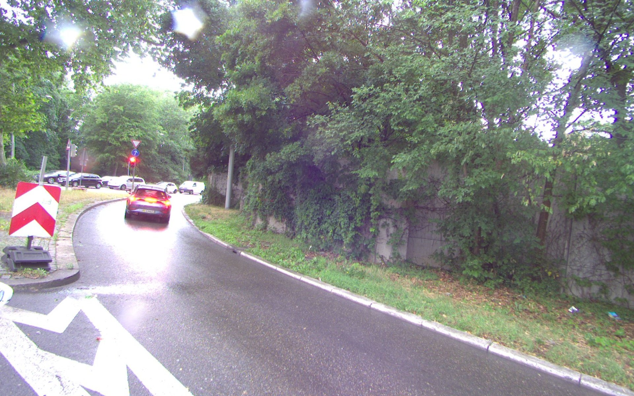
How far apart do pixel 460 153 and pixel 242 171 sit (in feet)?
56.9

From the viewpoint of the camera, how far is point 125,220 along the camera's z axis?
13.4 metres

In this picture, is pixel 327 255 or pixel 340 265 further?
pixel 327 255

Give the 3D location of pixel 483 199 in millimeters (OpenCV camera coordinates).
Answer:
(3448, -140, 6814)

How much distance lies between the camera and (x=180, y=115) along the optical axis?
63.0 m

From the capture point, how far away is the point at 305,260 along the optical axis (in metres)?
8.80

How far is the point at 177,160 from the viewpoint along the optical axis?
73.8 m

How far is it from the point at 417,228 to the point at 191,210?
15.0m

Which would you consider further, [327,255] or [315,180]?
[315,180]

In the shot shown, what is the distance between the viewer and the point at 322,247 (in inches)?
391

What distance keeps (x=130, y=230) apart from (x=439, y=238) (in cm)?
1001

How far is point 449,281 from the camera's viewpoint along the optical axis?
7.79m

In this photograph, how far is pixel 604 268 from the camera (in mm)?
7181

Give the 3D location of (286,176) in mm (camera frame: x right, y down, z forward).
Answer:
(-923, -845, 9383)

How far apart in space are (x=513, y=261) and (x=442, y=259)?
1860mm

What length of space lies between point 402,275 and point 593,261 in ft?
13.6

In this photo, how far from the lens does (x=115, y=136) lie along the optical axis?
52.1 metres

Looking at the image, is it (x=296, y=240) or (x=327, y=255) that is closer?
(x=327, y=255)

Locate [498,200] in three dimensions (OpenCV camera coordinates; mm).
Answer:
(4086, -145, 7398)

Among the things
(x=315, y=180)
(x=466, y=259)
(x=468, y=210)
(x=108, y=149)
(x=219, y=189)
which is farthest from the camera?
(x=108, y=149)

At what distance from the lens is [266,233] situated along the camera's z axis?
12.6 meters

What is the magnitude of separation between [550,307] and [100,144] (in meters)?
64.3

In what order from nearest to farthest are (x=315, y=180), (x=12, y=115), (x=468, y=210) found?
1. (x=468, y=210)
2. (x=315, y=180)
3. (x=12, y=115)
